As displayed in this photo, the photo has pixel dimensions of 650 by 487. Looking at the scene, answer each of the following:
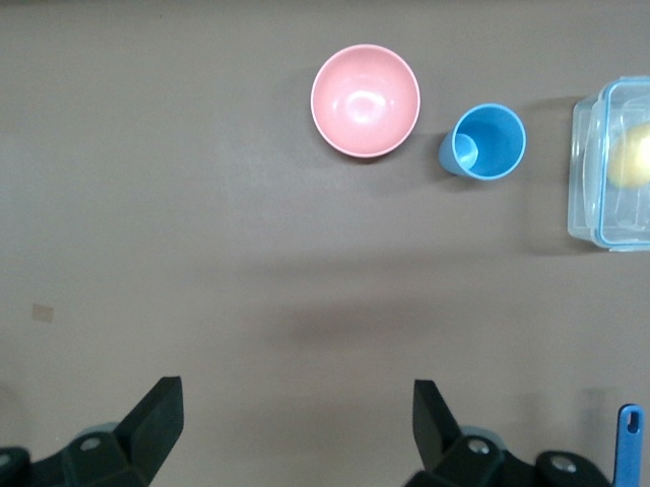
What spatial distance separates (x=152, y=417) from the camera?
12.4 centimetres

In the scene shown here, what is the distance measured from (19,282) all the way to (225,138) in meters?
0.366

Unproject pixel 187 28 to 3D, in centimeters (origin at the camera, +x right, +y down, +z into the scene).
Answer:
(-18.9, -29.2, 52.6)

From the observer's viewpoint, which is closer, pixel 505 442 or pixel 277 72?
pixel 277 72

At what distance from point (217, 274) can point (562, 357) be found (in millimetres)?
514

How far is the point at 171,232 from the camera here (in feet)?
1.816

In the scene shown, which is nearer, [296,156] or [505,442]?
[296,156]

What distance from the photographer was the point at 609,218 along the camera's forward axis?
50.7cm

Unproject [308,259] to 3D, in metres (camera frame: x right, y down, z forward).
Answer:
(-0.027, 0.020, 0.556)

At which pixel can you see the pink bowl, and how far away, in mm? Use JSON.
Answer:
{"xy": [365, 99], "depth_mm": 519}

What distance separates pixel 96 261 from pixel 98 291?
0.044 meters

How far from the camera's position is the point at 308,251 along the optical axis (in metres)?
0.556

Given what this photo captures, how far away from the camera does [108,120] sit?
53.8 centimetres

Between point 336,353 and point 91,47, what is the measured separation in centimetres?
54.3

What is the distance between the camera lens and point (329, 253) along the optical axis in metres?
0.556

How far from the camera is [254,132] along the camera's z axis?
1.770 ft

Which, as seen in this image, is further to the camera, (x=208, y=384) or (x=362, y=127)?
(x=208, y=384)

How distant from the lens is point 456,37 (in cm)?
52.5
